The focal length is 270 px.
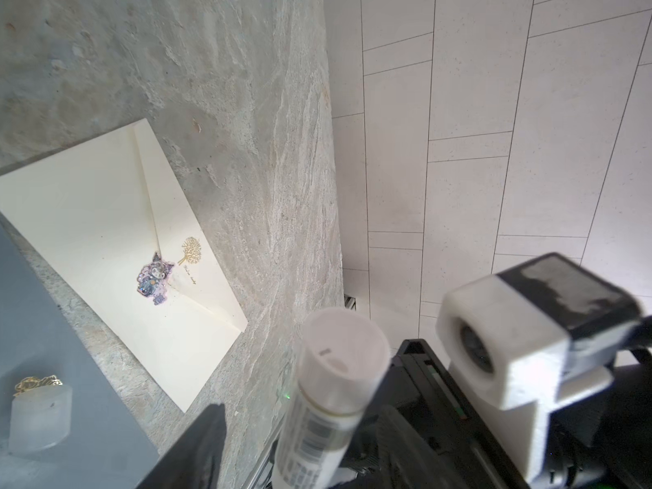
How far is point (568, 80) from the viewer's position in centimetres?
46.5

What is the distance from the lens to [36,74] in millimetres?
148

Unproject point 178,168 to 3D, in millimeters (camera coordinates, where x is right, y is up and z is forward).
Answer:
(-132, 62, 236)

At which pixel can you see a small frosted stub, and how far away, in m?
[39, 415], 0.134 m

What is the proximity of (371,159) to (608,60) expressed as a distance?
0.357 meters

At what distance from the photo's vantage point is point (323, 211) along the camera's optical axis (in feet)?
1.734

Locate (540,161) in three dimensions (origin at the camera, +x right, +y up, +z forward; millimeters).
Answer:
(363, 131, 508)

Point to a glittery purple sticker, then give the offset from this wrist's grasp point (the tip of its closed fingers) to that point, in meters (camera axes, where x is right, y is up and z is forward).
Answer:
(155, 277), offset (-0.133, 0.030, 0.124)

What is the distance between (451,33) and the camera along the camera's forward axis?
0.495 metres

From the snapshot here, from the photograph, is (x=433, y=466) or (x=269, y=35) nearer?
(x=433, y=466)

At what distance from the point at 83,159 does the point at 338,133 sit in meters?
0.513

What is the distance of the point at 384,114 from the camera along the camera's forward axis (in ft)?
1.873

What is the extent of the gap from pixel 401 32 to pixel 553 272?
1.810ft

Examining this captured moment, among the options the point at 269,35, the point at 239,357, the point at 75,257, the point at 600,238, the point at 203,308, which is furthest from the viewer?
the point at 600,238

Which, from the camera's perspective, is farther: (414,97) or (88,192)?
(414,97)

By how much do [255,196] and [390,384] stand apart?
25.8 cm

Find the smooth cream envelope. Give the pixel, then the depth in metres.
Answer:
[94,203], 0.174 metres

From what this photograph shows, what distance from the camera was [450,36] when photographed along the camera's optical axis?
0.496 m

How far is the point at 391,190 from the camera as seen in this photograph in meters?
0.615

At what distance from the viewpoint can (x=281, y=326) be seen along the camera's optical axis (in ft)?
1.335
